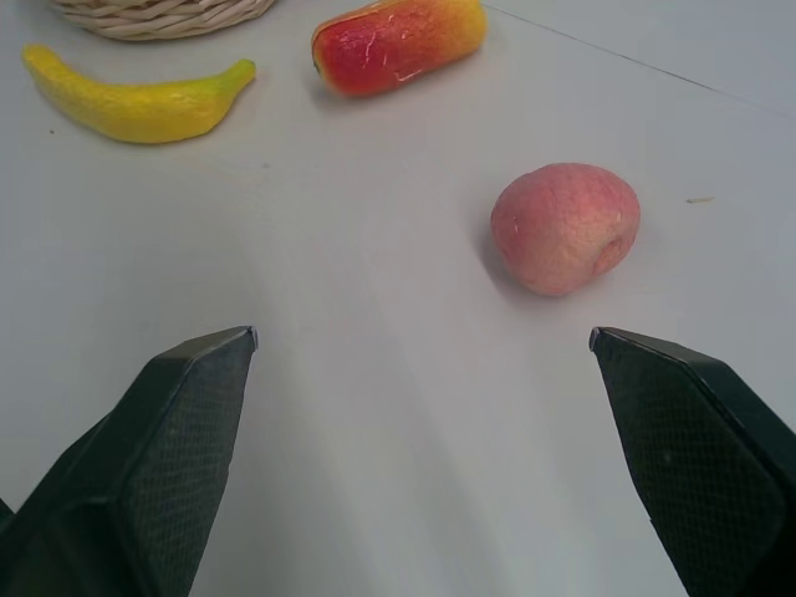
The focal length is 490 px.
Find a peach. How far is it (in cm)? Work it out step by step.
Pixel: (567, 225)
Edges: (503, 259), (631, 187)
Span in the image = sqrt((631 - 503)^2 + (259 - 187)^2) = 147 px
True span: about 5.8 cm
Depth = focal length * true span / span in the image = 490 * 5.8 / 147 = 19.3 cm
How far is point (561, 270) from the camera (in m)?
0.204
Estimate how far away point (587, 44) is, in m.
0.328
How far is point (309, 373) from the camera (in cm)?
22.6
